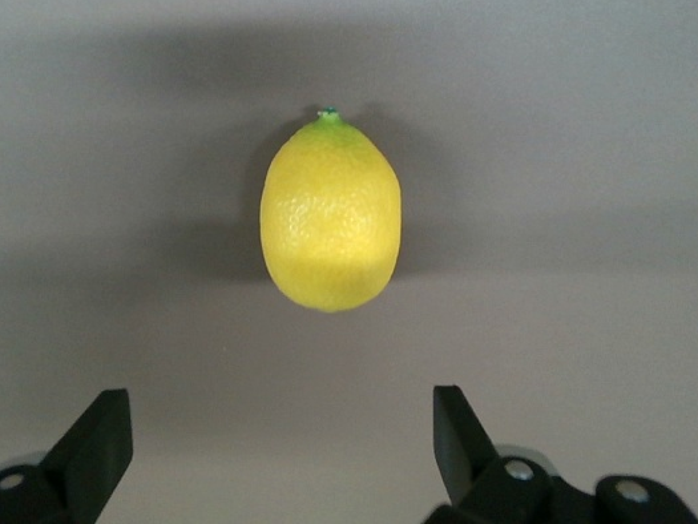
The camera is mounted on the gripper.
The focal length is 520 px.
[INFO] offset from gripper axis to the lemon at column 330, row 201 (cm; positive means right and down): [1.7, -5.7]
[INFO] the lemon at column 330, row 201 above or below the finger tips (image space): above
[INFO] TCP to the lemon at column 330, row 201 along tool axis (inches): 1.9
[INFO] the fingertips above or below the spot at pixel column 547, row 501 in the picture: above
